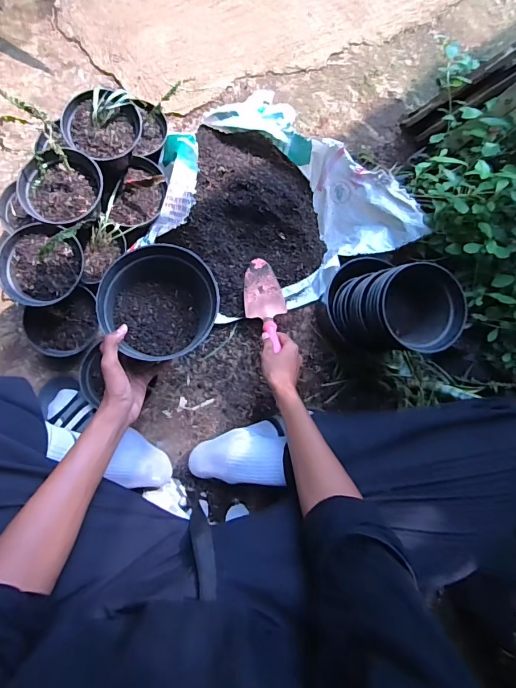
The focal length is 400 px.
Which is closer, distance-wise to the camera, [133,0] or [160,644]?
[160,644]

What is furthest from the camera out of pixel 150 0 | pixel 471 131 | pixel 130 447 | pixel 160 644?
pixel 150 0

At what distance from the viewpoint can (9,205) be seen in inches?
26.93

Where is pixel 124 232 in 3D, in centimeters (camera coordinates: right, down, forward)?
(-25.1, -21.2, 70.9)

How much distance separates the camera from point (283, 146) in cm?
79.2

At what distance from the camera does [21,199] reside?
0.597 meters

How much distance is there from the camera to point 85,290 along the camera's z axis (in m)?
0.691

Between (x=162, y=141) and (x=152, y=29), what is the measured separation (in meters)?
0.329

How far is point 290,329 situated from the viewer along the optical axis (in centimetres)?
86.0

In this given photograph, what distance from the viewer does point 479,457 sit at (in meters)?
0.516

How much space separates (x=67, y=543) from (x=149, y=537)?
0.099 m

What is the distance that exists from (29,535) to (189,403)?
396 millimetres

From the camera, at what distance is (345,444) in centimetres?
61.9

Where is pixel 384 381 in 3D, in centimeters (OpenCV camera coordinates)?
(25.2, 6.9, 86.6)

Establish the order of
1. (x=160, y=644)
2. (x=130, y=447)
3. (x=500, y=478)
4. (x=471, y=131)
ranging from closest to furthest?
(x=160, y=644) → (x=500, y=478) → (x=130, y=447) → (x=471, y=131)

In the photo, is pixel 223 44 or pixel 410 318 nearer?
pixel 410 318

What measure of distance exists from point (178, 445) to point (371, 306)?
44.0 cm

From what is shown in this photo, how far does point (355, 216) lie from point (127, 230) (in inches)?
18.36

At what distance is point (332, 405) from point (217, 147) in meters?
0.582

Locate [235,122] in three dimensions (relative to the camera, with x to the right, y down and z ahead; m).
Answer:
(-0.047, -0.454, 0.766)

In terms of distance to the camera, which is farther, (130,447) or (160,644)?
(130,447)

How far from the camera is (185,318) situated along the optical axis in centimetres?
67.9

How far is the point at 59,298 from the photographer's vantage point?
609mm
